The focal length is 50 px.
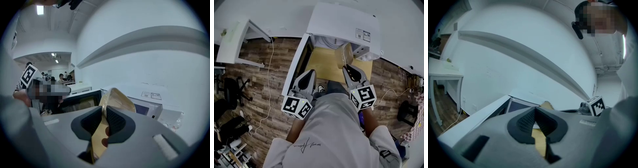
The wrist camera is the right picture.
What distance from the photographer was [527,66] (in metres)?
0.701

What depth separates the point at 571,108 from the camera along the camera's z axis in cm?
104.8

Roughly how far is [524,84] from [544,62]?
44.4 cm

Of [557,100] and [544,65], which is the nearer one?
[544,65]

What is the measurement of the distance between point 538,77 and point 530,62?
10.46 inches

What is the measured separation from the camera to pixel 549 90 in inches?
32.15

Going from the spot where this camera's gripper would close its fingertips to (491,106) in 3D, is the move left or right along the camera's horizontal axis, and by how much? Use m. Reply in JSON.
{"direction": "left", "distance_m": 0.136}

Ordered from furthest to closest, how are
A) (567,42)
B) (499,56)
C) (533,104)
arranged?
(567,42), (499,56), (533,104)

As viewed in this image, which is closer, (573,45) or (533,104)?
(533,104)

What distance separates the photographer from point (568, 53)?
0.683 m

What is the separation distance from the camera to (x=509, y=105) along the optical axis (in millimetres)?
281

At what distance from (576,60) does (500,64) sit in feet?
4.402

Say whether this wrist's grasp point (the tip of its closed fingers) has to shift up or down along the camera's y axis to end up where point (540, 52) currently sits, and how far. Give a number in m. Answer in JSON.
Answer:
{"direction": "up", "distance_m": 0.442}

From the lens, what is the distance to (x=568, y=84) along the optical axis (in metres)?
0.942

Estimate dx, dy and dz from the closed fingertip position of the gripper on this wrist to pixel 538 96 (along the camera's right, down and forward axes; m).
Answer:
(0.070, 0.161, 0.656)

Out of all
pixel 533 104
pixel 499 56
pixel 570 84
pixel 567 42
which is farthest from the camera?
pixel 570 84

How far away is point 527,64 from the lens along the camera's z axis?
0.698m

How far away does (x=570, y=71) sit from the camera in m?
0.711

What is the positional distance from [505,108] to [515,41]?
0.701 metres

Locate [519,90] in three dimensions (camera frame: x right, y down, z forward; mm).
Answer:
(-201, 94, 685)

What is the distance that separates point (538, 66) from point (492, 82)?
72.5 cm

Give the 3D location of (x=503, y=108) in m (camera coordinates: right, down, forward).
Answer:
(-0.142, 0.119, 0.200)

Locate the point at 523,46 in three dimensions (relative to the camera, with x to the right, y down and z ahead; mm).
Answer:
(-125, -470, 541)

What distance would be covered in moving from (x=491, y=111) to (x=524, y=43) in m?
0.689

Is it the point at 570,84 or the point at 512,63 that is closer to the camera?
the point at 512,63

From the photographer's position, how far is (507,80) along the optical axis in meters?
0.634

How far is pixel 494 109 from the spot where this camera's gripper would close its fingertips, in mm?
126
